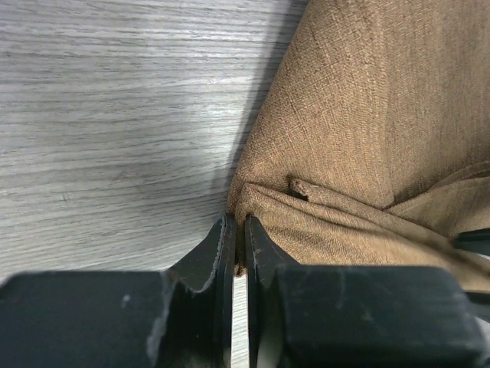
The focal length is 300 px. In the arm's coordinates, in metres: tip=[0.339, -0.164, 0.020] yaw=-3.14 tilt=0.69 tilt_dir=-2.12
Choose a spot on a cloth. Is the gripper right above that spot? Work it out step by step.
Cloth: pixel (363, 169)
Going straight down, the gripper lands at: (233, 217)
Offset right in the image ≈ 0.082 m
Offset up in the image ≈ 0.018 m
Image right, in the arm's axes = (cos(yaw), sin(yaw)) = (cos(-3.14), sin(-3.14)) = (-1.000, -0.002)
Image up, in the arm's axes = (-sin(yaw), cos(yaw)) = (0.002, -1.000)
Move = offset right * image right + offset up * image up = 0.082 * (-1.000, -0.002) + 0.018 * (0.002, -1.000) = (-0.082, -0.018) m
Target = tip + move = (0.339, -0.164) + (-0.082, -0.018) = (0.257, -0.182) m
Length of the move = sqrt((-0.082)^2 + (-0.018)^2) = 0.084 m
Lined up (within 0.02 m)? 0.084 >= 0.02, so no
